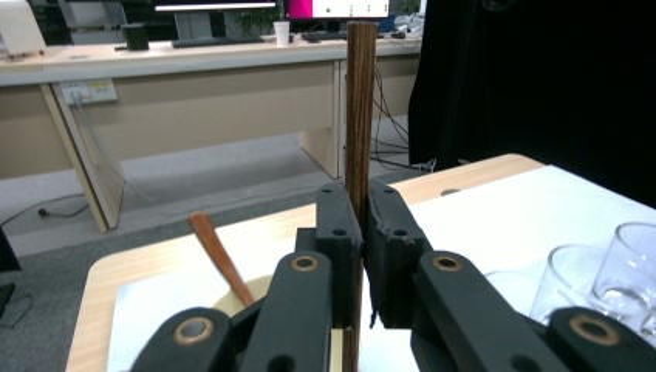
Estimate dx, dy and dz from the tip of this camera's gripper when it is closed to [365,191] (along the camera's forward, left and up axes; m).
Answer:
(-0.007, -0.003, 0.006)

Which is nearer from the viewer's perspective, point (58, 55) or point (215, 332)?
point (215, 332)

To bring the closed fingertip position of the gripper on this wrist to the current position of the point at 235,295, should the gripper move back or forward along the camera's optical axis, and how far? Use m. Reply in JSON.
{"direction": "forward", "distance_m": 0.162}

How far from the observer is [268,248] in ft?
1.412

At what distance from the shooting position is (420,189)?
0.594m

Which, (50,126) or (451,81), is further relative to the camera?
(451,81)

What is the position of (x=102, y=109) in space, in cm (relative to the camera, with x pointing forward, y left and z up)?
(134.0, 90.2, 31.2)

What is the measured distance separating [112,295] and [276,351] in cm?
43.1

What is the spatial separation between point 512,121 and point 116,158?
171.8cm

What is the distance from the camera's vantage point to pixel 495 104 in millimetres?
1464

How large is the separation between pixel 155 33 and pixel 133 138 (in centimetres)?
325.1

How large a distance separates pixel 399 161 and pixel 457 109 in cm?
67.5

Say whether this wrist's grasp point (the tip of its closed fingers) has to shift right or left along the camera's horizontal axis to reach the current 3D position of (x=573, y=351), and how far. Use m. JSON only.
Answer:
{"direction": "right", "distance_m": 0.028}

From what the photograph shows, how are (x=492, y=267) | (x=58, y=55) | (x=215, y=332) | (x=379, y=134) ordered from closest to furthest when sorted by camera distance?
(x=215, y=332), (x=492, y=267), (x=58, y=55), (x=379, y=134)

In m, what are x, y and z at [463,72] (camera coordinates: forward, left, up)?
(1.476, -0.602, 0.506)

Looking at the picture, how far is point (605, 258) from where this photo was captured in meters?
0.294

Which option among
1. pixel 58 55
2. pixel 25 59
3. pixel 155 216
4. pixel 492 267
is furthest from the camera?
pixel 155 216

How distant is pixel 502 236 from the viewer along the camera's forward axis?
445 mm

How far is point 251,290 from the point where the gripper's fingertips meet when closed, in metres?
0.205

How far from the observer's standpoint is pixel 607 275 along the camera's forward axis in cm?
29.2

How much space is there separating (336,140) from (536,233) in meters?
1.498

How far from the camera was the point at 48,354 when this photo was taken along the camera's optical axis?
3.316 feet

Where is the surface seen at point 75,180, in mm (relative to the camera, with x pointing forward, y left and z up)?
(2004, 1519, 38)

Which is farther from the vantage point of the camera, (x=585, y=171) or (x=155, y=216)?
(x=155, y=216)

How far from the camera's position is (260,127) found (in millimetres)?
1666

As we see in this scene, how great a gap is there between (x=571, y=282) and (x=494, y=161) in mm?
436

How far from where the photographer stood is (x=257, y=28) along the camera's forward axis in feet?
12.366
